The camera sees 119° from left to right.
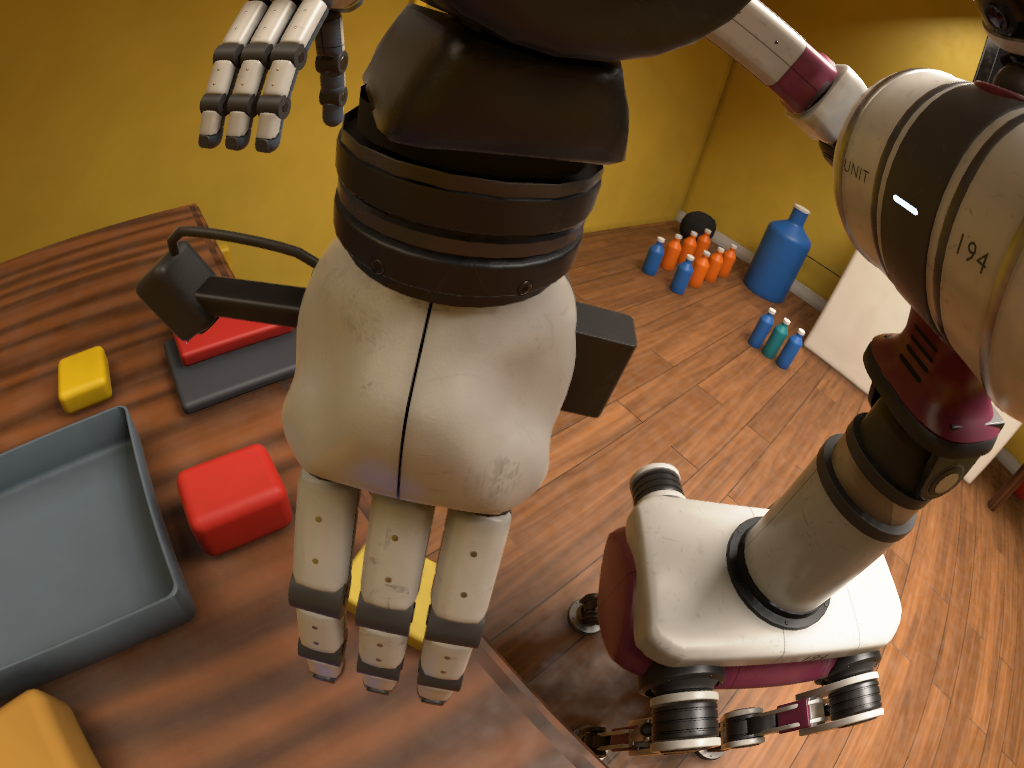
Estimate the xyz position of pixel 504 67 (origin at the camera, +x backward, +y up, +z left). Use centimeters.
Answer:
(-6.2, 4.6, 0.1)

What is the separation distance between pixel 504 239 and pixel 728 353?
2.331 metres

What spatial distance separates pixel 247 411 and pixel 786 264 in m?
3.010

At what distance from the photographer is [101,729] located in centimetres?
18.8

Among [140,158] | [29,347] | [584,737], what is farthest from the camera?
[140,158]

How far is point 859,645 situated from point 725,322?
2.093m

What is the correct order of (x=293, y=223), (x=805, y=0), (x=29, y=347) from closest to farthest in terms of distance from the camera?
1. (x=29, y=347)
2. (x=293, y=223)
3. (x=805, y=0)

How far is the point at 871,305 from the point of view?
2057 millimetres

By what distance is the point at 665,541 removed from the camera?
2.093 ft

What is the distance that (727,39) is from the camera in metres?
0.395

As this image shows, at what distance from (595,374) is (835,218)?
345.6 cm

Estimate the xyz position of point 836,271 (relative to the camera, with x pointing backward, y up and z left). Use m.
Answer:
(-2.769, 0.756, -2.180)

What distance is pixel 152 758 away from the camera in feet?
0.625

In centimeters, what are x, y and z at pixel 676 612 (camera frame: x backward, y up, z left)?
(-55.5, -28.8, -20.8)

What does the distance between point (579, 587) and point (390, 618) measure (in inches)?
44.37

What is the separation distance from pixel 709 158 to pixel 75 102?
366.6 cm

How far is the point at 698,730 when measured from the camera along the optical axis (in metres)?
0.483

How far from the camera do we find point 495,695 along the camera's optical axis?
0.291m

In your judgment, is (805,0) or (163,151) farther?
(805,0)

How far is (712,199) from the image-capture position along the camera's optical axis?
329.3 cm

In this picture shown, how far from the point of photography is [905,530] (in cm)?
43.1

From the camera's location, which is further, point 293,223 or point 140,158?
point 293,223

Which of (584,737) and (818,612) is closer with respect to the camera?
(818,612)
